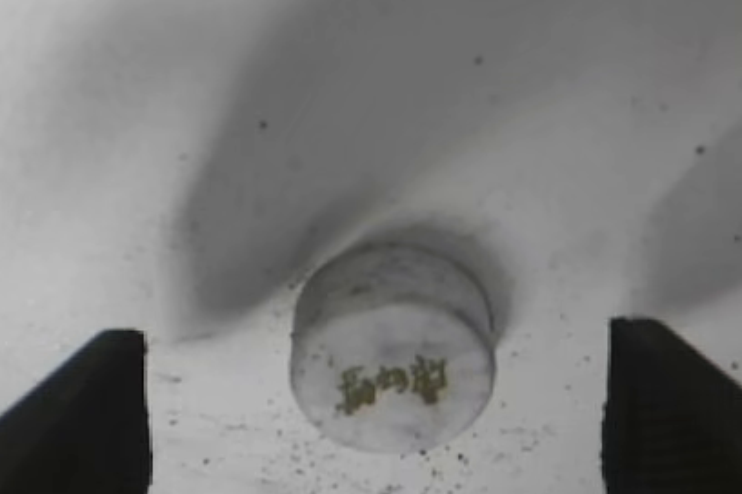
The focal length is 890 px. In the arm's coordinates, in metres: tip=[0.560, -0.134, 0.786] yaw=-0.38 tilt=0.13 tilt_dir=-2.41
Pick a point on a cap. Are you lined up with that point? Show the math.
Cap: pixel (391, 347)
Spot straight below the gripper: (381, 391)
Gap right in the image ≈ 0.001 m
Gap up in the image ≈ 0.007 m
Image right, in the arm's axes = (cos(yaw), sin(yaw)) = (cos(-0.38), sin(-0.38)) = (0.929, -0.371)
Image up, in the arm's axes = (-sin(yaw), cos(yaw)) = (0.371, 0.929)
Move = gap right × image right + gap up × image up = 0.001 × (0.929, -0.371) + 0.007 × (0.371, 0.929) = (0.004, 0.006) m
Goal = tip + move = (0.560, -0.134) + (0.004, 0.006) = (0.564, -0.128) m
Length of the move = √(0.004² + 0.006²) = 0.007 m
Lined up (within 0.02 m)? 0.007 < 0.02, so yes
